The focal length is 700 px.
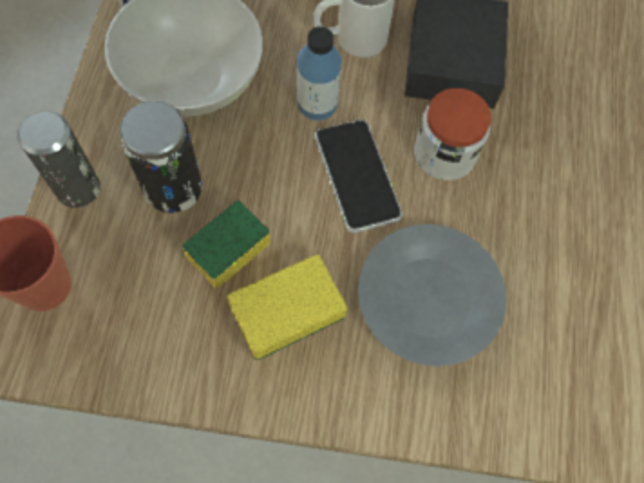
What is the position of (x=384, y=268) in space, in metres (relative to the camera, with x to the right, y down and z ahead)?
(0.074, 0.032, 0.827)

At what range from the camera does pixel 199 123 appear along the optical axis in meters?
0.908

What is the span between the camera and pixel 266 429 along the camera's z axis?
29.97 inches

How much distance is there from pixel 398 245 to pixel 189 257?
0.804ft

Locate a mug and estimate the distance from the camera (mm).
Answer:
[359, 20], 894 mm

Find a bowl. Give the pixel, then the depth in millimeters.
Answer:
[185, 47], 947 millimeters

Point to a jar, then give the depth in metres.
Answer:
[453, 134], 0.805 metres

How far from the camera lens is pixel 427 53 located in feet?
2.947

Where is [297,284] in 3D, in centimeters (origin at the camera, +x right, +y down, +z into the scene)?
(-2.7, 4.9, 78.9)

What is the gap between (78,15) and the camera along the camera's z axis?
1.714 m

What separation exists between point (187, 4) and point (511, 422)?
2.163ft

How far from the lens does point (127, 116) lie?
74.5 cm

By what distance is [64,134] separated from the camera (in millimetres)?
742

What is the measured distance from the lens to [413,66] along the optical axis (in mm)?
890

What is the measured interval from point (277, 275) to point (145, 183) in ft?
0.586

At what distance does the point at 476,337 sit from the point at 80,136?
0.544 m

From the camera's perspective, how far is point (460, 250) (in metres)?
0.836

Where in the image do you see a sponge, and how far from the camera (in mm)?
(286, 306), 779 mm
